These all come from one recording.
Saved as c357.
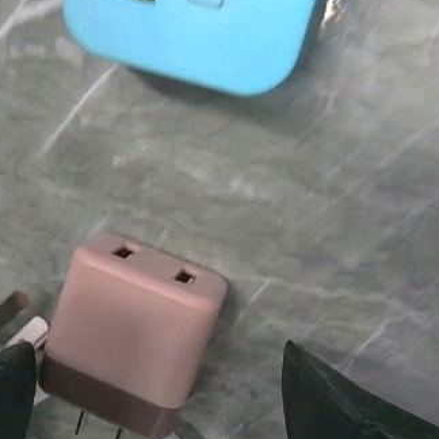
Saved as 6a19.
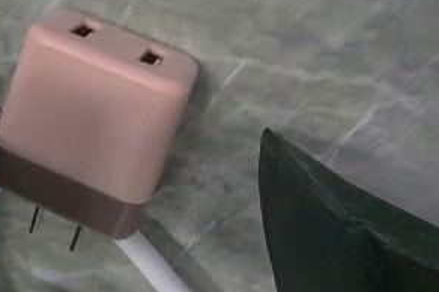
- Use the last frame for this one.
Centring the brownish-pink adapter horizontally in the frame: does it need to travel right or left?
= right
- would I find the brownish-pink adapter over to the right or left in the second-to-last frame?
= left
